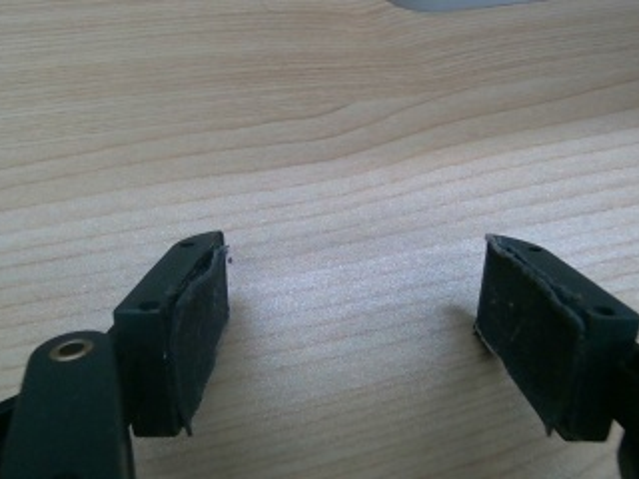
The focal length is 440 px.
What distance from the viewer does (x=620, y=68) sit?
156 millimetres

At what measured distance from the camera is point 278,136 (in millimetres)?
137

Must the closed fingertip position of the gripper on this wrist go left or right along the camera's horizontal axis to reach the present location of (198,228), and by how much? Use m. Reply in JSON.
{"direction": "left", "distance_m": 0.042}

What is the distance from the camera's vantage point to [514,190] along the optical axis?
12.8 cm

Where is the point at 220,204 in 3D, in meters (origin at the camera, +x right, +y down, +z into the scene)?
(-0.028, -0.010, 0.124)

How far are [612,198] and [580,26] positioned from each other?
0.082 metres

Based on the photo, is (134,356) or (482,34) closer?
(134,356)

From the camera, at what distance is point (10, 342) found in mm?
103

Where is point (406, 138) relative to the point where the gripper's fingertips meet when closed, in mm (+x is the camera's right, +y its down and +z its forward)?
(19, -39, 24)

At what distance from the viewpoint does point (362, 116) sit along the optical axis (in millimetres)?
142

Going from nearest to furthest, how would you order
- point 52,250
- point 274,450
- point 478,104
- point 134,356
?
point 134,356
point 274,450
point 52,250
point 478,104

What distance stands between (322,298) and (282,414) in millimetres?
29

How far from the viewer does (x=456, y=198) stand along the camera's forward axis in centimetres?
12.6

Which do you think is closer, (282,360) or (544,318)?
(544,318)

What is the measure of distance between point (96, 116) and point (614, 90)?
6.90 inches

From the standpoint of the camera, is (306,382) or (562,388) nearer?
(562,388)

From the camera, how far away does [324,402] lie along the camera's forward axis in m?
0.098

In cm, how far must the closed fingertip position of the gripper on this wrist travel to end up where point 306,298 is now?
1.4

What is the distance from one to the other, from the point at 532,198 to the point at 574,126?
0.036 meters

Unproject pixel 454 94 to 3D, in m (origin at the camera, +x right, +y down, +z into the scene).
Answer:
(0.046, -0.049, 0.148)

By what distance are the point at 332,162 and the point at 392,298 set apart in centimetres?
4.6

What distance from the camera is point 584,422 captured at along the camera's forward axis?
0.222 ft

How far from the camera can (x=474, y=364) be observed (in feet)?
0.337

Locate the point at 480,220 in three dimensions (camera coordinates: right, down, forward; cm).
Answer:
(4.5, -0.5, 12.3)

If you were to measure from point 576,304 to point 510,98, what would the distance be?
0.336 ft

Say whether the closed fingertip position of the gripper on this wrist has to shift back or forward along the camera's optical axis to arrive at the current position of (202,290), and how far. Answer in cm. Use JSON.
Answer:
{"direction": "back", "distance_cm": 3.6}

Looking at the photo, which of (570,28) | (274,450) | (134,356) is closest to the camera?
(134,356)
